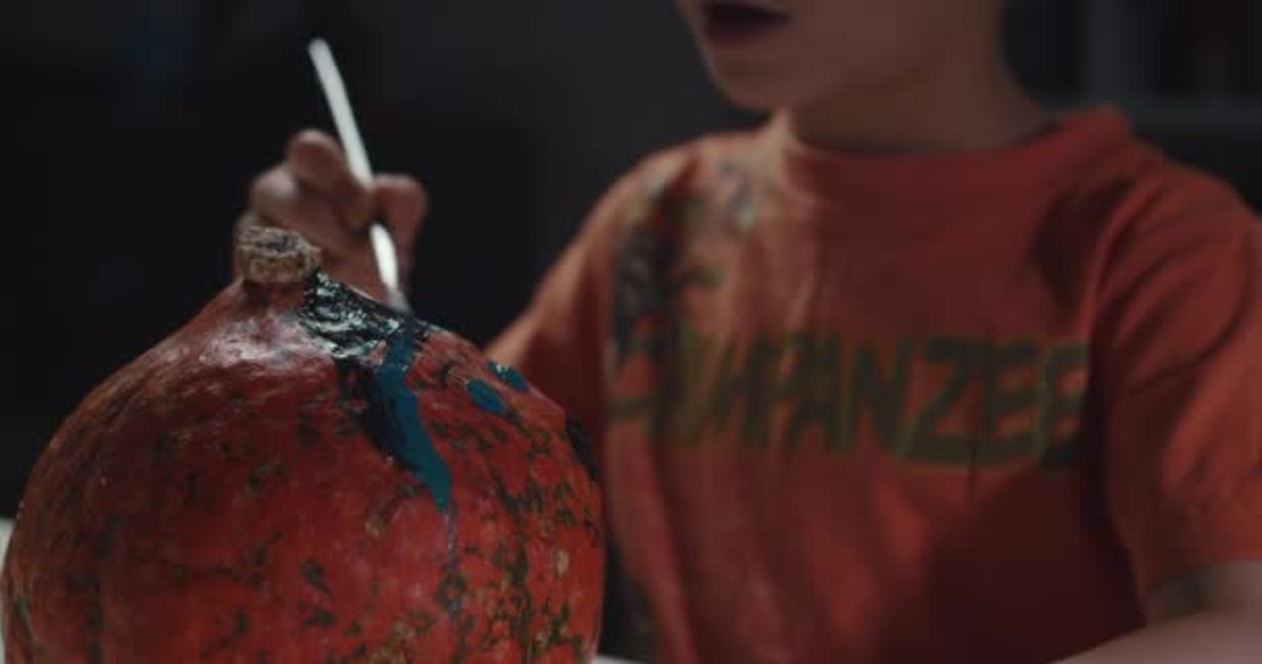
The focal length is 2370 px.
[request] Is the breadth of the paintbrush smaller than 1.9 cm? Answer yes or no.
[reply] Yes.
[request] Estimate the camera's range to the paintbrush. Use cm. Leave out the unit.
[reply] 110
